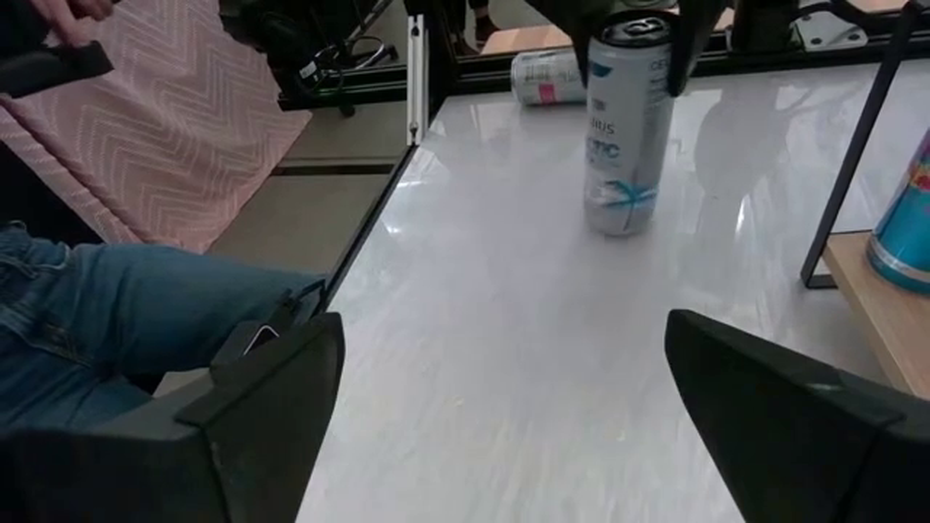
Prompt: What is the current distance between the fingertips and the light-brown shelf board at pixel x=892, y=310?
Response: About 25.9 cm

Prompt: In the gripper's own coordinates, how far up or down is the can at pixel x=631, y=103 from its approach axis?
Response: 4.5 cm up

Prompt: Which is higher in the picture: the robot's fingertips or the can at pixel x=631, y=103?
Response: The can at pixel x=631, y=103

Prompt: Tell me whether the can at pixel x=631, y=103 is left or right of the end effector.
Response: Right

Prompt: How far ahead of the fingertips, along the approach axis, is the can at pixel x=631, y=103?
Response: About 21.7 cm

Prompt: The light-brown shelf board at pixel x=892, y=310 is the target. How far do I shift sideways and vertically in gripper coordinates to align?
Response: 21.8 cm to the right and 5.6 cm down

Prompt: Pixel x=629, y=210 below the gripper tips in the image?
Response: No

